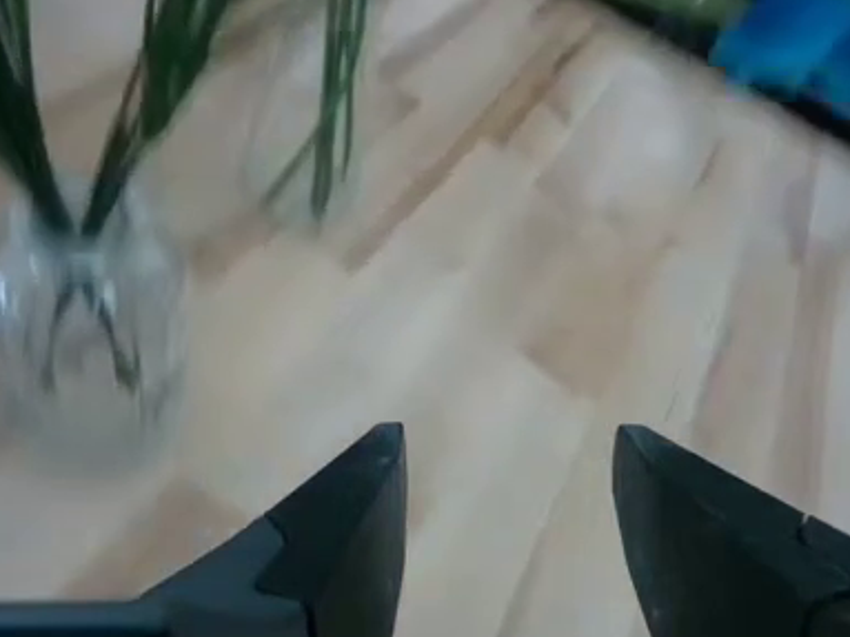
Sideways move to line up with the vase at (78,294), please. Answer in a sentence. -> Lining my fingers up with the vase at (78,294) takes a sideways move of 111 millimeters left.
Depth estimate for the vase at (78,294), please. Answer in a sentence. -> Looking through the camera, the vase at (78,294) is about 195 millimeters away.
